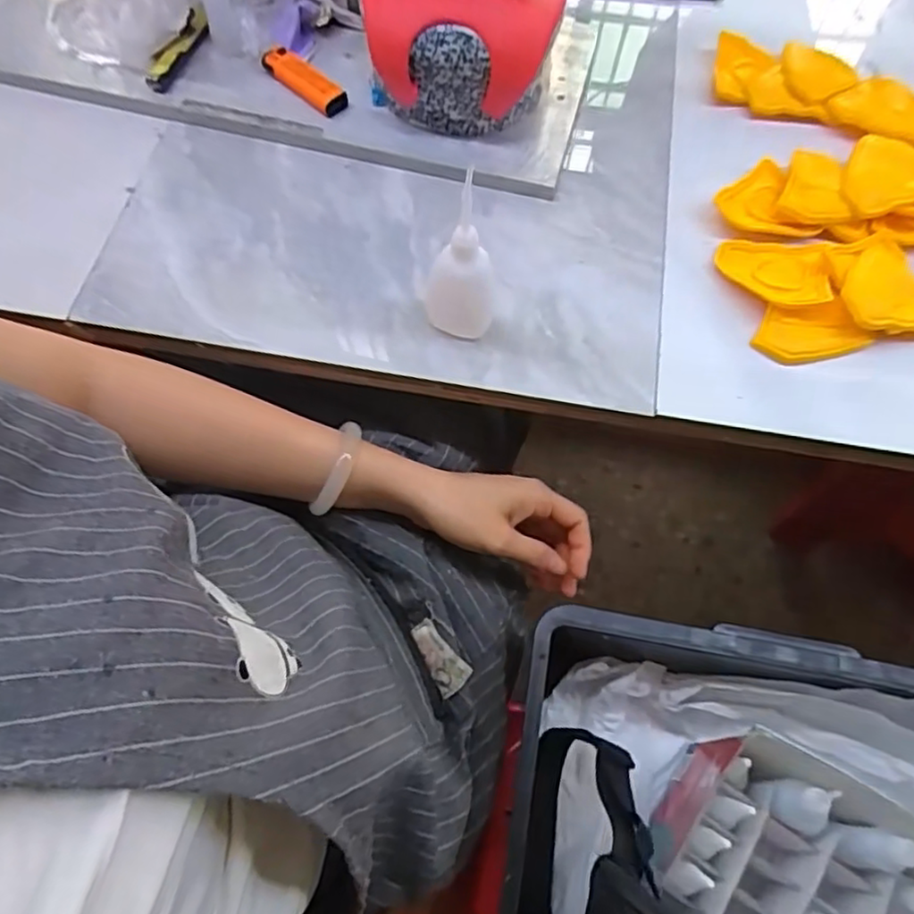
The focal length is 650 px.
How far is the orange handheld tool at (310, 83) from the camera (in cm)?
51.5
